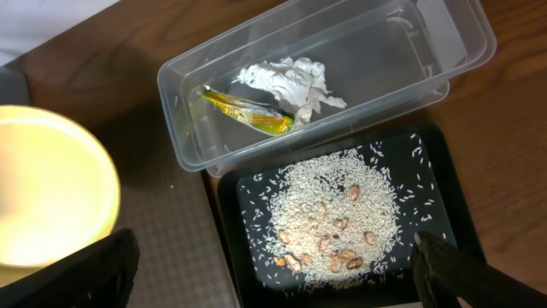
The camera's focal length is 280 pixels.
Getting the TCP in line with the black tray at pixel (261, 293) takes 1 in left and 10 in down.
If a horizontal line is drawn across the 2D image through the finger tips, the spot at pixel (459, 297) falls below it.
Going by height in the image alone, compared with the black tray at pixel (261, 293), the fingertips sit higher.
